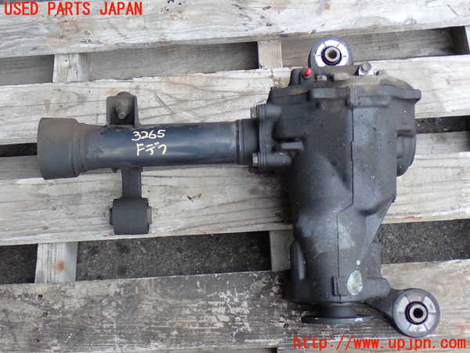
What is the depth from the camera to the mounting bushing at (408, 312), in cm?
98.8
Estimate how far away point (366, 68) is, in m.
1.072
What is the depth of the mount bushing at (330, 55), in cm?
111.9
